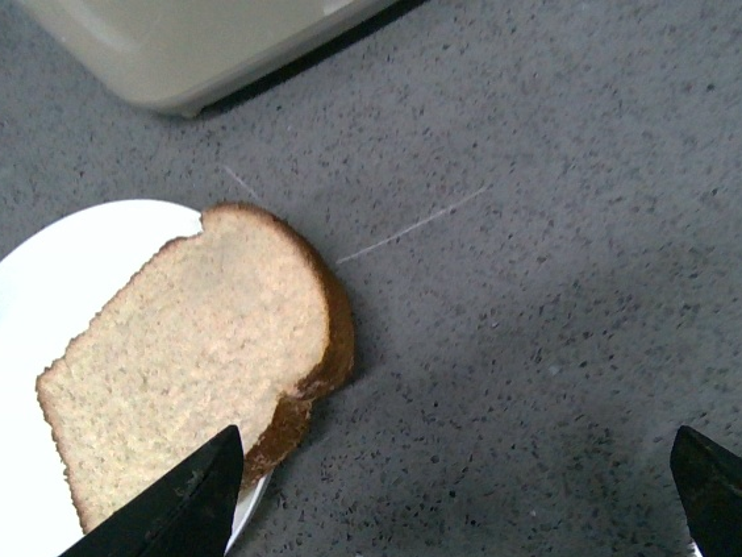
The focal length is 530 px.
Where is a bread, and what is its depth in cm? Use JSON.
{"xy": [228, 329], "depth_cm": 18.6}
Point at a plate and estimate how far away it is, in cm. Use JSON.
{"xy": [50, 286], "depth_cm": 24.6}
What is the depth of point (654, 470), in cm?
16.7
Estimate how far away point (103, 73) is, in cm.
22.9
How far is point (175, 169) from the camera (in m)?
0.259
